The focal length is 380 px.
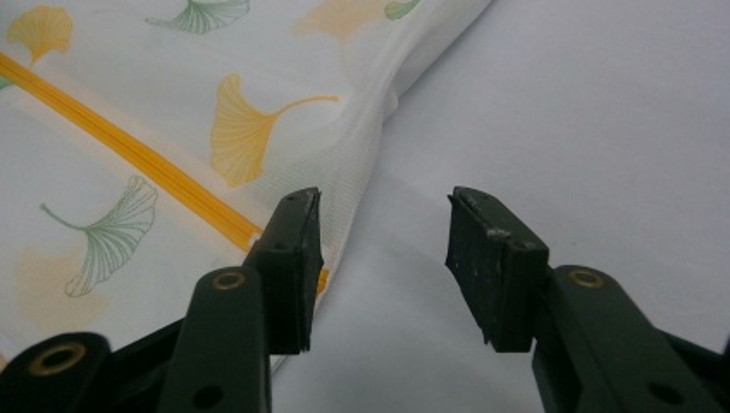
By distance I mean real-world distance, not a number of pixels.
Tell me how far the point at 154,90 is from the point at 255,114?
6.3 centimetres

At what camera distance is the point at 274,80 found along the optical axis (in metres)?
0.183

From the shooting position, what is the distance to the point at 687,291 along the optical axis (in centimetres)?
12.3

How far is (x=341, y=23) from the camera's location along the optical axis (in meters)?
0.191

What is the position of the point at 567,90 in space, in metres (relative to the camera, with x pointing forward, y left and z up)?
(0.158, -0.086, 0.049)

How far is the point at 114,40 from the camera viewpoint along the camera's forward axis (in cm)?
21.3

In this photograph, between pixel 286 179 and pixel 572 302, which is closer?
pixel 572 302

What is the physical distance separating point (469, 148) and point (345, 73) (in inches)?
2.73

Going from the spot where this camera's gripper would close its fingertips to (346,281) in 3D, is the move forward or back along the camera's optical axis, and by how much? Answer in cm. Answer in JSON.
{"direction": "forward", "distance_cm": 3.1}

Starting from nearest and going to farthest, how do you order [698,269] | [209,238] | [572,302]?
[572,302] < [698,269] < [209,238]

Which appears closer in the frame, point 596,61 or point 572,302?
point 572,302

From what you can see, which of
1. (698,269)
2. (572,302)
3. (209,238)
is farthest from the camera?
(209,238)

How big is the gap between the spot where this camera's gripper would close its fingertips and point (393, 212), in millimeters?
40

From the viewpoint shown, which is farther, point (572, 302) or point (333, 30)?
point (333, 30)

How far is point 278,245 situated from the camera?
0.073 meters

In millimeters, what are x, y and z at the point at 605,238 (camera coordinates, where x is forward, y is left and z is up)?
(134, -87, -12)

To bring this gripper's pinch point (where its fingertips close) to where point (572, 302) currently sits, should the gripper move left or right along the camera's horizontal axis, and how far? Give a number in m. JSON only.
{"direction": "right", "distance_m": 0.026}

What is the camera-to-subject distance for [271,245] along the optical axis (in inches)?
2.87

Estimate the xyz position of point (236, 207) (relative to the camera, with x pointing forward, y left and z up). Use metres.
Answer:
(0.159, 0.054, -0.001)

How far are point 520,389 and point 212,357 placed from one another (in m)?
0.108

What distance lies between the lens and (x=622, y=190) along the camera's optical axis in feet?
0.456

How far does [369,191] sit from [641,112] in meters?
0.114

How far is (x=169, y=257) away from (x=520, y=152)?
0.498 ft

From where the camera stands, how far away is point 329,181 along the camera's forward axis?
151 mm

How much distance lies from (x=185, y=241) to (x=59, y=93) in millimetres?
129

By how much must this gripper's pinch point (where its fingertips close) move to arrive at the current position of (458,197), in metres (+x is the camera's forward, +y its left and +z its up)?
(-0.017, -0.015, 0.009)

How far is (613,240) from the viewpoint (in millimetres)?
133
